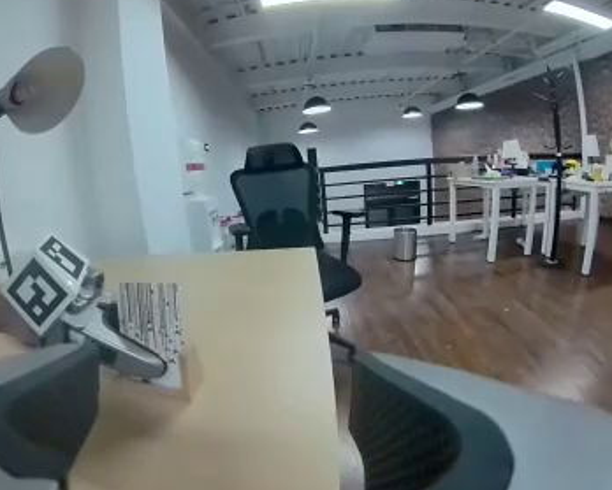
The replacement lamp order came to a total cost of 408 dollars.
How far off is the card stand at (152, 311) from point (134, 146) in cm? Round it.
109
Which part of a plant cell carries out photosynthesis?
The chloroplast
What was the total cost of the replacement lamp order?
408 dollars
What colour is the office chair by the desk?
The office chair is black.
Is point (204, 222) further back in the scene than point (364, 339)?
yes
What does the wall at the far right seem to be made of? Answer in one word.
Brick
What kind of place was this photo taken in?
It was taken in an office with desks and hanging lamps.
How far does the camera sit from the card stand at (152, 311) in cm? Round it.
25
